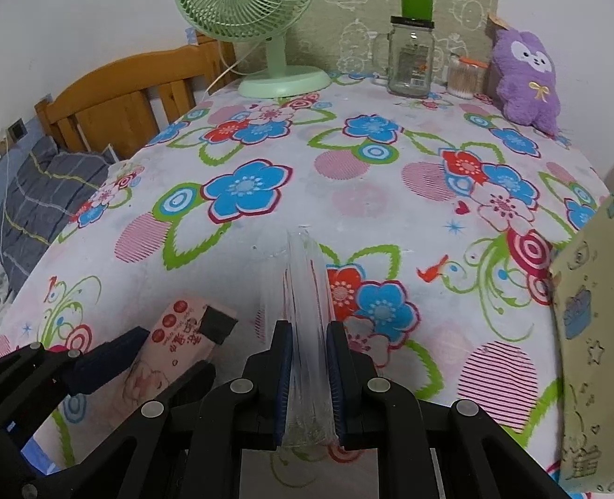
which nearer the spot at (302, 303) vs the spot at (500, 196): spot at (302, 303)
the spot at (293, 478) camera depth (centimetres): 10.5
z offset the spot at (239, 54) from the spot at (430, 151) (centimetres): 25.7
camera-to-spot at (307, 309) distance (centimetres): 13.2
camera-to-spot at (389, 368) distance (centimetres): 14.0
